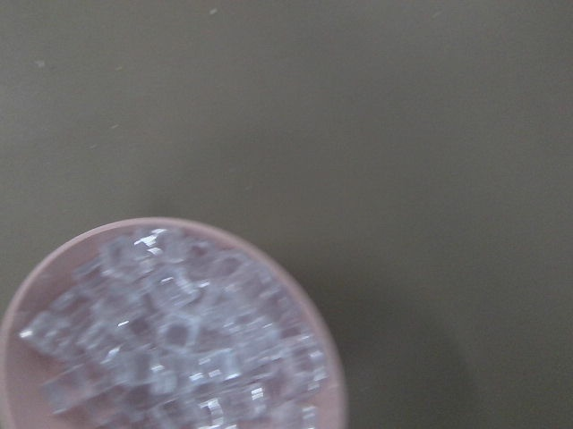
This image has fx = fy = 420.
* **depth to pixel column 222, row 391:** 27 centimeters
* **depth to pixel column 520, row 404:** 31 centimeters
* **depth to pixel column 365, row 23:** 33 centimeters
